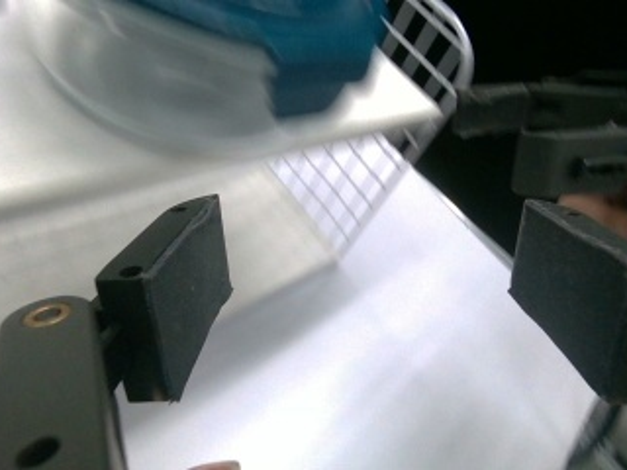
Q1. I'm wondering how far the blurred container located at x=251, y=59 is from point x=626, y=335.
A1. 5 in

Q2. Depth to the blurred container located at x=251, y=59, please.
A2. 6 in

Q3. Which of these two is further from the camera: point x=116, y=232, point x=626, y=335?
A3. Point x=116, y=232

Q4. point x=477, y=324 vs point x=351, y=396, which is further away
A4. Point x=477, y=324

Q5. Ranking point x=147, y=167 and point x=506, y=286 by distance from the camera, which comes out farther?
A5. Point x=506, y=286

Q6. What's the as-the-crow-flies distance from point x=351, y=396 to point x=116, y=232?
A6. 9 in

